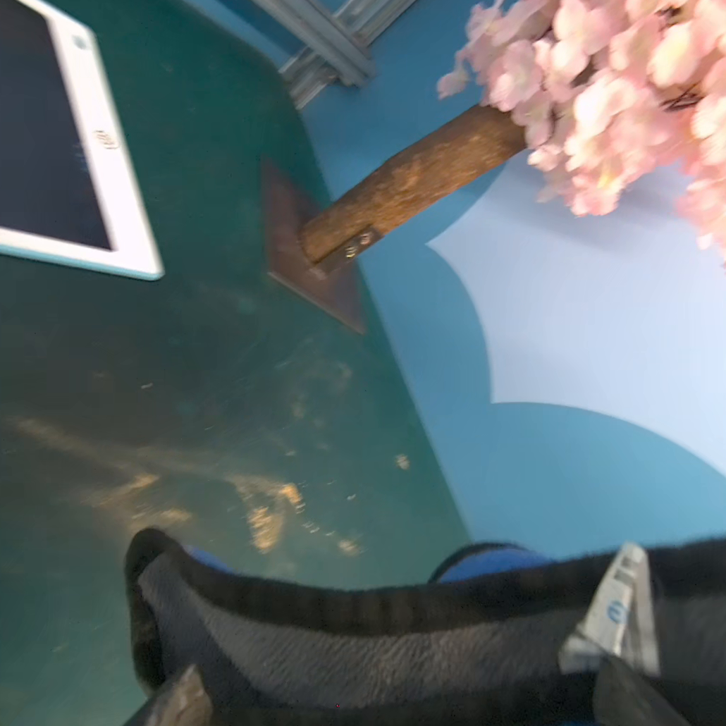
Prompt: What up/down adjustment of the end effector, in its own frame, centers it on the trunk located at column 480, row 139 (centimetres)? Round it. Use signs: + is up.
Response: +9

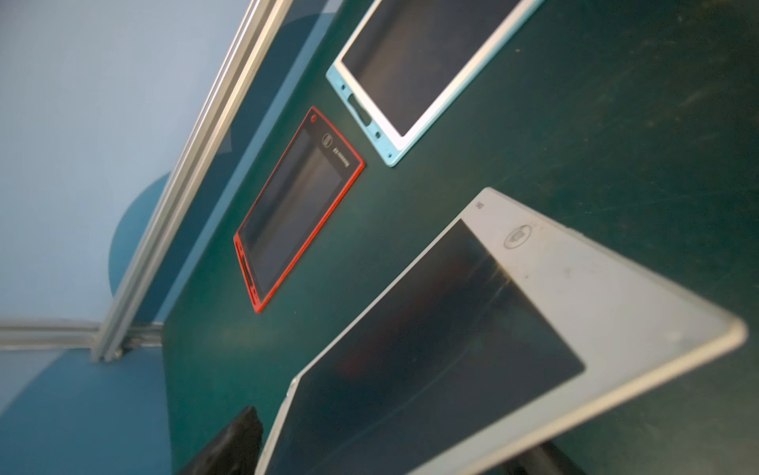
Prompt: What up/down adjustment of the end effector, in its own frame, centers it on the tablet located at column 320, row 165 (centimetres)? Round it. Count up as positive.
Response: +4

